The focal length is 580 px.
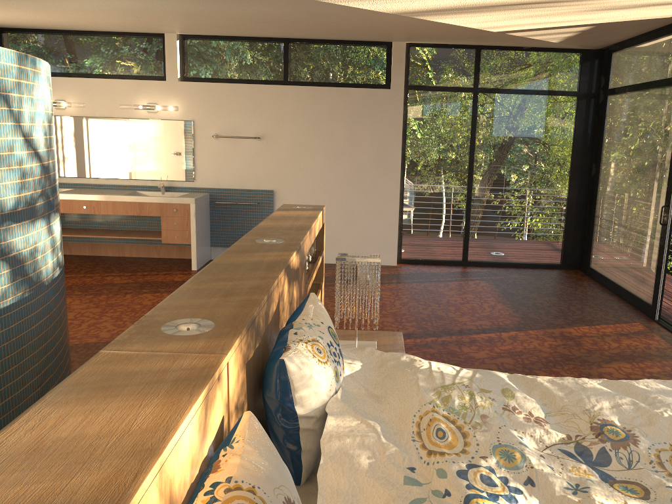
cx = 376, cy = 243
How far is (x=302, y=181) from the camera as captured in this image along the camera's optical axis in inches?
257

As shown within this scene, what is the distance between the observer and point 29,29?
20.6 feet

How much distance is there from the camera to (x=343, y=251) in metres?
6.68

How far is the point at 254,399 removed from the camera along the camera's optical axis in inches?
69.4

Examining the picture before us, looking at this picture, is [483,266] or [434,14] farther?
[483,266]

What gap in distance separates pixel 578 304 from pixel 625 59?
2.50 metres

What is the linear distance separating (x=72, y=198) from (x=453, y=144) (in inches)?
162

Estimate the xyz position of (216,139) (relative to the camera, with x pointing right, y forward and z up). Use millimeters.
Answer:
(-1779, 6437, 1153)

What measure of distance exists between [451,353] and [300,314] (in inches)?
87.3

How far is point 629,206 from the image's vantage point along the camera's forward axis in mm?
5561

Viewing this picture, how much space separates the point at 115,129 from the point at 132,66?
714mm

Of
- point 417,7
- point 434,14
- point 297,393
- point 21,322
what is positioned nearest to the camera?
point 297,393

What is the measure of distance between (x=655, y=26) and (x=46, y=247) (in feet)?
16.2

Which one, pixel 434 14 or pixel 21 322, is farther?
pixel 434 14

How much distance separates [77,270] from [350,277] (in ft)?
13.6

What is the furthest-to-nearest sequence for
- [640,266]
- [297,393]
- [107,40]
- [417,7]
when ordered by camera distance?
[107,40], [640,266], [417,7], [297,393]

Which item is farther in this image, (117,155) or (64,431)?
(117,155)

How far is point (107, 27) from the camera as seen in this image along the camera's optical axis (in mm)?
5514

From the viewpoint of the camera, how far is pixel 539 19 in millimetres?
3757

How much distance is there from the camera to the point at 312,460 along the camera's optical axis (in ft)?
5.76

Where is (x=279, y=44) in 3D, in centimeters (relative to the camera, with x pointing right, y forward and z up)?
(-105, 633, 217)

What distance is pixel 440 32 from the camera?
436cm

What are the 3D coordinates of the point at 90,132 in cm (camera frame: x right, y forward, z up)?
(-315, 640, 122)
